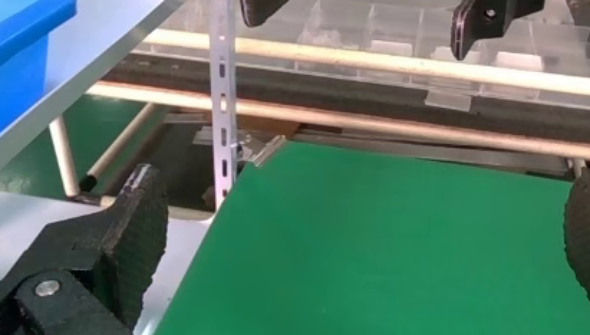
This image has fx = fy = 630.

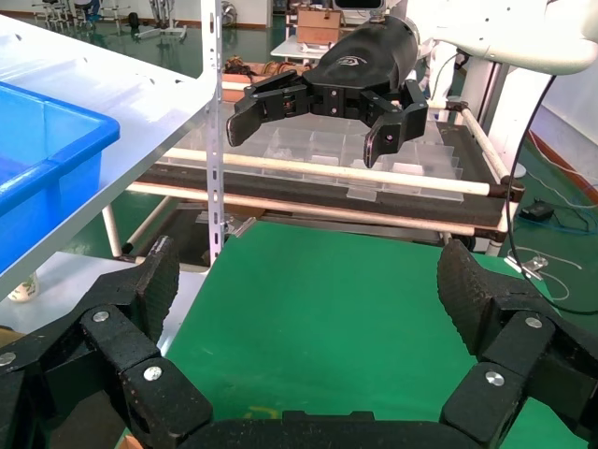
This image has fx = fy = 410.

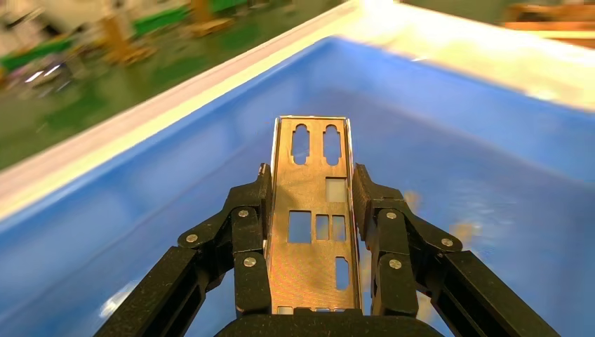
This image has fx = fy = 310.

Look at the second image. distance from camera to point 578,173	294.3 cm.
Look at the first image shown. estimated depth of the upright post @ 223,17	67.9 cm.
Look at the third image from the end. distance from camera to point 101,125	218.7 cm.
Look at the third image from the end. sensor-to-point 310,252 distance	68.1 cm.
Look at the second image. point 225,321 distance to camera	61.6 cm.
